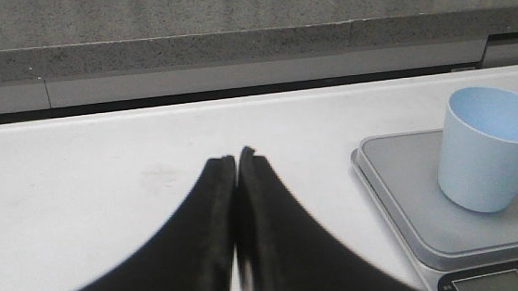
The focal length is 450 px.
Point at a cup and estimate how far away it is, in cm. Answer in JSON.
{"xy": [485, 159], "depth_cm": 34.0}
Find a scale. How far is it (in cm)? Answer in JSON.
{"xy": [471, 257], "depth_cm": 34.6}
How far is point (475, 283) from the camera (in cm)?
34.3
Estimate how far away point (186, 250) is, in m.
0.07
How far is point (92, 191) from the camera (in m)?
0.45
